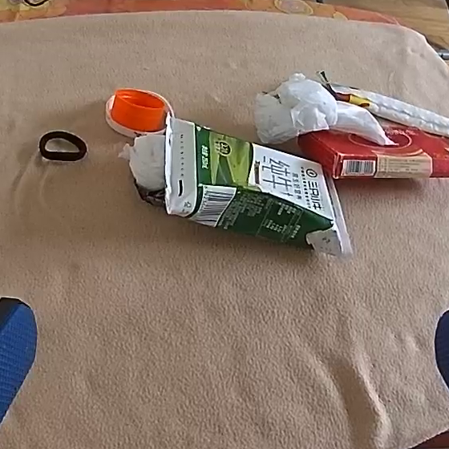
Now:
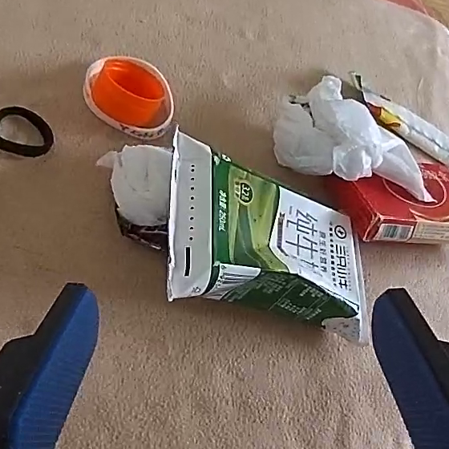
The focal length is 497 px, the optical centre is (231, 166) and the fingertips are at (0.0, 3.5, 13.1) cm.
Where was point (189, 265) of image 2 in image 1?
[181, 190]
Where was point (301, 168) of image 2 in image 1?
[276, 138]
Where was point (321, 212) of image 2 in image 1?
[292, 160]
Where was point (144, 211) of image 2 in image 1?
[154, 176]
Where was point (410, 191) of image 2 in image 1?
[370, 138]
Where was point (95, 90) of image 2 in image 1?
[112, 111]
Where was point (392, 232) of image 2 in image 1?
[356, 168]
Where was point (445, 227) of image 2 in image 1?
[409, 161]
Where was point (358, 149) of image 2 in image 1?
[310, 107]
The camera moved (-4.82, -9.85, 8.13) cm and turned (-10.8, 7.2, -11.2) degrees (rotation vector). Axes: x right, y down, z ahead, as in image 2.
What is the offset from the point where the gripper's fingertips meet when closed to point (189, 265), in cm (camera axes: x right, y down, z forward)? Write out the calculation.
Match in image 1: (181, 190)
Lens distortion: small
With the camera's turn undone = (181, 190) rotated by (10.8, -7.2, 11.2) degrees = (122, 79)
Disparity in y = 79 − 265 = -186 px
Pixels from centre = 79 − 166 = -87 px
Depth = (focal length × move down − pixels from centre × move ahead) ÷ disparity = (497 × (-9.85) − (-87) × 8.13) ÷ (-186) = (-4895.45 − (-707.31)) ÷ (-186) = -4188.14 ÷ (-186) = 22.5 cm
Right of the camera = (x − centre x) × depth ÷ focal length = (189 − 231) × 22.5 ÷ 497 = -1.9 cm
Down from the camera = (y − centre y) × depth ÷ focal length = (265 − 166) × 22.5 ÷ 497 = 4.5 cm
Offset = (right, down, depth) − fingertips = (-1.9, 4.5, 22.5) − (0.0, 3.5, 13.1) = (-1.9, 1.0, 9.4) cm
Would closing now pinch that exact spot? no
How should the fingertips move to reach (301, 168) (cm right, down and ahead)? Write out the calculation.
Match in image 1: (276, 138)
Lens distortion: small
With the camera's turn undone = (276, 138) rotated by (10.8, -7.2, 11.2) degrees = (228, 46)
Disparity in y = 46 − 168 = -122 px
Pixels from centre = 46 − 166 = -120 px
Depth = (focal length × move down − pixels from centre × move ahead) ÷ disparity = (497 × (-9.85) − (-120) × 8.13) ÷ (-122) = (-4895.45 − (-975.6)) ÷ (-122) = -3919.85 ÷ (-122) = 32.1 cm
Right of the camera = (x − centre x) × depth ÷ focal length = (301 − 231) × 32.1 ÷ 497 = 4.5 cm
Down from the camera = (y − centre y) × depth ÷ focal length = (168 − 166) × 32.1 ÷ 497 = 0.1 cm
Offset = (right, down, depth) − fingertips = (4.5, 0.1, 32.1) − (0.0, 3.5, 13.1) = (4.5, -3.4, 19.0) cm
Would closing now pinch that exact spot? no
